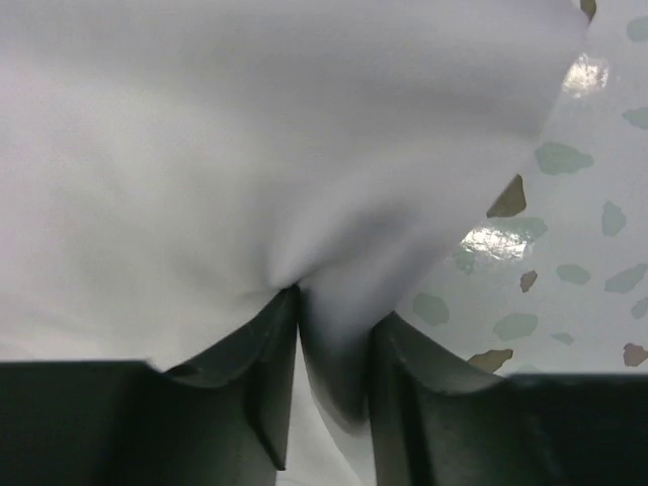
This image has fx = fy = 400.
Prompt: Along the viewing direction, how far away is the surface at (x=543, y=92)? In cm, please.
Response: 11.4 centimeters

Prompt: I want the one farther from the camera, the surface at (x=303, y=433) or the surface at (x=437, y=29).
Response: The surface at (x=303, y=433)

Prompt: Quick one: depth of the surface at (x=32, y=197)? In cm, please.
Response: 14.2 centimeters

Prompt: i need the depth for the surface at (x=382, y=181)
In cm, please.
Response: 12.3 centimeters

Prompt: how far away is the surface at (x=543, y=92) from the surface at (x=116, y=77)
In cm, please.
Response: 12.9 centimeters

